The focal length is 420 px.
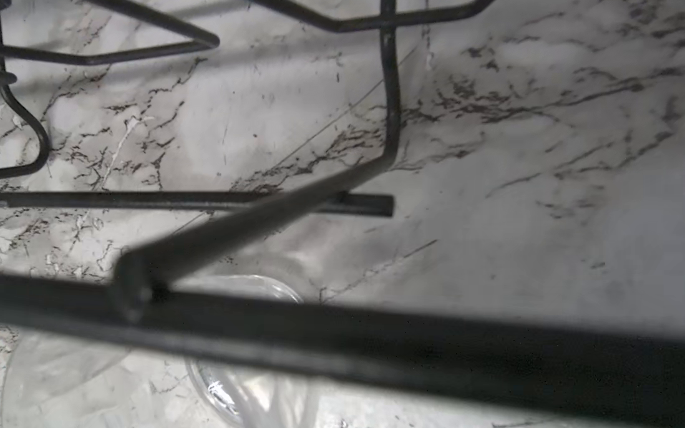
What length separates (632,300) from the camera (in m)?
0.131

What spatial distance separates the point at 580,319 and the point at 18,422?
22.9 cm

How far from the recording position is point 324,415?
150mm

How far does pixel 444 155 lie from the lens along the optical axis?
139mm

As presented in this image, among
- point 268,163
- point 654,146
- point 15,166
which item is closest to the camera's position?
point 654,146

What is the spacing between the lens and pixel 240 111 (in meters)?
0.151

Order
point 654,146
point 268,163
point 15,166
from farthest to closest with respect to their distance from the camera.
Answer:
point 15,166, point 268,163, point 654,146

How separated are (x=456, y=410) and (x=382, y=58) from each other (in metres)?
0.106

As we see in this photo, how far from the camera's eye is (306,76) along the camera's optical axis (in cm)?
14.6

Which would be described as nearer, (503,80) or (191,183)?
(503,80)

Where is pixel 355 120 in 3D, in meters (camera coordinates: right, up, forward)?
(0.002, 0.028, 0.144)

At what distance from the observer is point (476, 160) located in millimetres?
137

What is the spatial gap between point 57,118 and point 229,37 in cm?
8.9

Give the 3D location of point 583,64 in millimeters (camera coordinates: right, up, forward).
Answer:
(60, 35, 131)

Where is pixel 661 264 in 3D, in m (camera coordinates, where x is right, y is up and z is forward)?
(0.080, -0.014, 0.130)

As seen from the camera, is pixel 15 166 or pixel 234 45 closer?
pixel 234 45

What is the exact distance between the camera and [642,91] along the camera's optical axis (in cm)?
12.9

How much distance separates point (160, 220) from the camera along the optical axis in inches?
6.33

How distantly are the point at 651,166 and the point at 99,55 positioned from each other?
18.6cm

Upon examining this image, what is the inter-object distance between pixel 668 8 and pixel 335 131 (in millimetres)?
85

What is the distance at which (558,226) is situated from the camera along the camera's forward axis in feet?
0.440

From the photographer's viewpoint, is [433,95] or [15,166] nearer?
[433,95]
